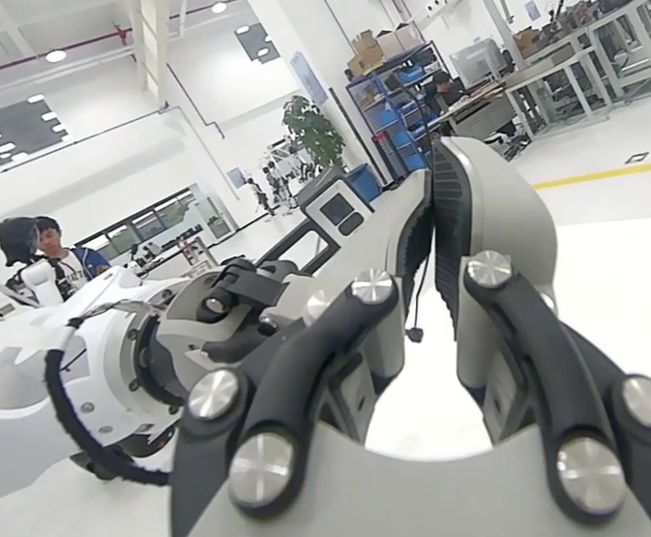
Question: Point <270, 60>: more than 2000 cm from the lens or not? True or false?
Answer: false

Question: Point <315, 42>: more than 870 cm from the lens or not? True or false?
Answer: false

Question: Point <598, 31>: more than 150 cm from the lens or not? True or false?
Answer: true

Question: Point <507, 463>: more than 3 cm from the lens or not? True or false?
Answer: true

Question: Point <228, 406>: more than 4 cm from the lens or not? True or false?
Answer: true

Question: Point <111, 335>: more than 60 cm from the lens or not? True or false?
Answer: false

